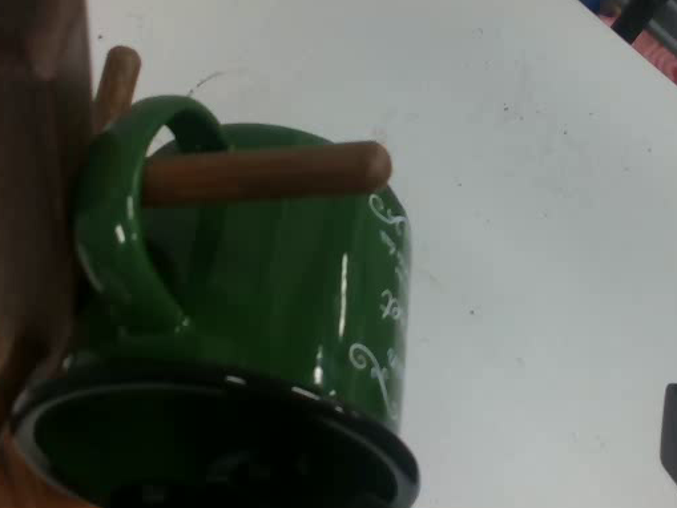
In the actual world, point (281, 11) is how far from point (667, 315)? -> 331 millimetres.
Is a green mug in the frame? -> Yes.
